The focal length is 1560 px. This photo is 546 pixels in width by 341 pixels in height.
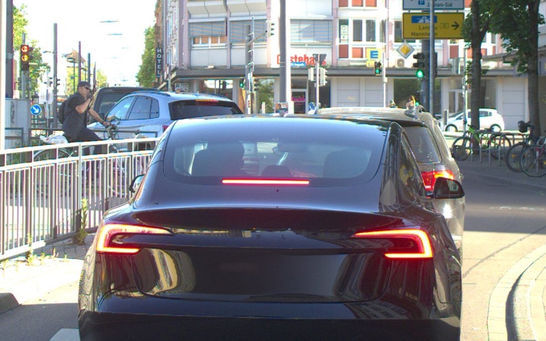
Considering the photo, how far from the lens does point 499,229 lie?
18.3 meters

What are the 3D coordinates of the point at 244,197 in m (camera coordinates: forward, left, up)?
(6.91, 0.13, -0.12)

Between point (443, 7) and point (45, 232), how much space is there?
3717 cm

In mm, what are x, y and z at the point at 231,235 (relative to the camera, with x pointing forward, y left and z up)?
(6866, 182, -286)

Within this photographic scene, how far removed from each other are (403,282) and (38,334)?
12.7 feet

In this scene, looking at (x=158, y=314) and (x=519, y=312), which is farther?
(x=519, y=312)

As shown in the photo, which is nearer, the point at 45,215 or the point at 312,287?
the point at 312,287

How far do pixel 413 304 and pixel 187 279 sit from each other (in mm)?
1003

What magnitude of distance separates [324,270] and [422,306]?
467 millimetres

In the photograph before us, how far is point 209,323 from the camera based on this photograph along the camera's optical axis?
6.91 metres

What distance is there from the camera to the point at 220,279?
691 cm

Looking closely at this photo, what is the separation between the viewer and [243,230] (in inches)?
275

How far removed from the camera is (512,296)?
12.4 metres

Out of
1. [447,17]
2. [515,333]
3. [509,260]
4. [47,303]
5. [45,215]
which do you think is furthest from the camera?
[447,17]

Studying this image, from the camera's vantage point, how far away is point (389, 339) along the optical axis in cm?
692

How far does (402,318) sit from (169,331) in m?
1.04

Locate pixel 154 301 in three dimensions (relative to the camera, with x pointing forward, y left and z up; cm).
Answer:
(693, 53, -58)

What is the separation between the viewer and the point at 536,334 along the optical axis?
10.2m

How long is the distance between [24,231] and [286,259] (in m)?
6.08

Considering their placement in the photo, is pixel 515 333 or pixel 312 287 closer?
pixel 312 287

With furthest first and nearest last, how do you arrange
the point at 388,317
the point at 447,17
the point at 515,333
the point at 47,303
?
the point at 447,17 > the point at 47,303 > the point at 515,333 > the point at 388,317

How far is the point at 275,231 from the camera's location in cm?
685

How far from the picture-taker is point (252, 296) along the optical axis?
6859mm
